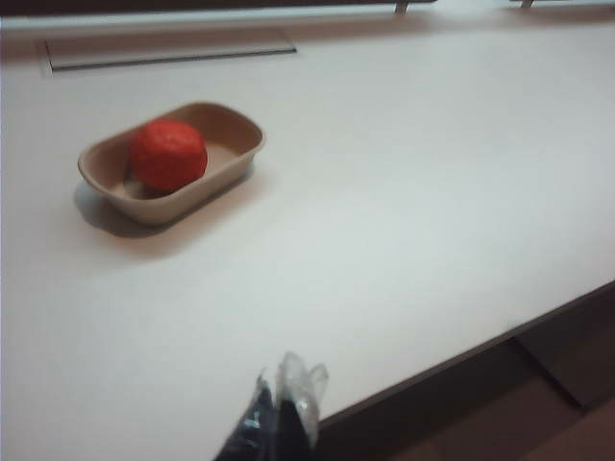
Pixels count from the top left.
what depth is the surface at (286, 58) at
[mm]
It's 732 mm away.
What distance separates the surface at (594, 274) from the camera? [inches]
The depth is 19.1 in.
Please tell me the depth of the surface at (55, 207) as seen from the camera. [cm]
Depth: 43.2 cm.
